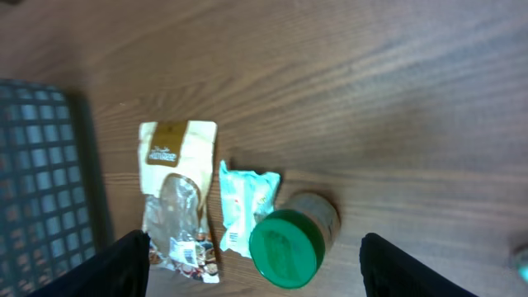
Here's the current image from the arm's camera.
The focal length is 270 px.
1. Hey, is the green lid seen at (286, 242) off to the left of your fingertips? Write 1 for yes and 0 for no.
0
2. Going by the picture alone, is the green lid seen at (286, 242) up or down from the packet seen at (176, 143)? One word.
down
3. Seen from the camera, does the packet seen at (176, 143) have to move closer or farther to get over to the green lid seen at (286, 242)?
closer
4. In which horizontal direction in the image should the gripper be moved to increase its clearance from the packet seen at (176, 143)?
right
